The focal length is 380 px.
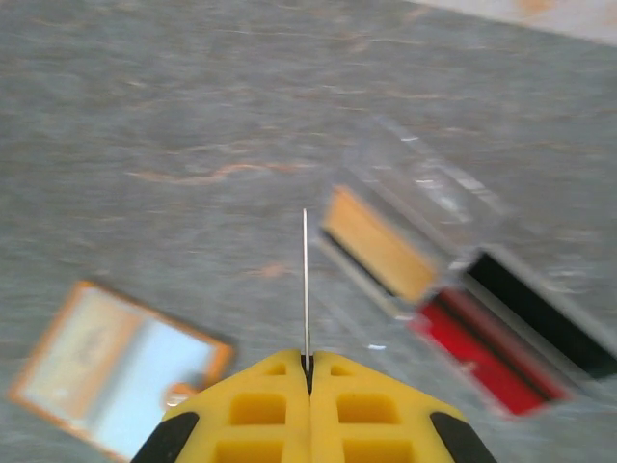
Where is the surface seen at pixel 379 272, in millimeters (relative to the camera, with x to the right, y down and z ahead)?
(47, 31, 267)

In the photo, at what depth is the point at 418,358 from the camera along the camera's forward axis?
27.9 centimetres

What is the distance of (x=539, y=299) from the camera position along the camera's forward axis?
0.197 metres

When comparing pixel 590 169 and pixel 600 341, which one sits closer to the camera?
pixel 600 341

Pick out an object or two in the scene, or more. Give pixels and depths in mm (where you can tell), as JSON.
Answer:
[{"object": "thin credit card", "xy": [306, 280]}, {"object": "holder", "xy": [117, 382], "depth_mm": 290}]

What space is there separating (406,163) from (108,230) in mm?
279

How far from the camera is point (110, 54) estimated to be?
44.8 cm

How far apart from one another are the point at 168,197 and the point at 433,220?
24.7cm

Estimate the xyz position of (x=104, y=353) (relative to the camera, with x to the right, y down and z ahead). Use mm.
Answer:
(-167, 100, 300)

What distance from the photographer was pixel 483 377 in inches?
9.21

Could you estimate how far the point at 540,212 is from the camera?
310mm

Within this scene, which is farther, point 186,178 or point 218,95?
point 218,95

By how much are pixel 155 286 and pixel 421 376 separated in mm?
230

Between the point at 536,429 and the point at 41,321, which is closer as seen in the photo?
the point at 536,429

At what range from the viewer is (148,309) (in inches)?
12.61

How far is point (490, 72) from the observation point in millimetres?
370

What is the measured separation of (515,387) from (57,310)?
0.363m

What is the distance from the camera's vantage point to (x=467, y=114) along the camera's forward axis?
355 mm
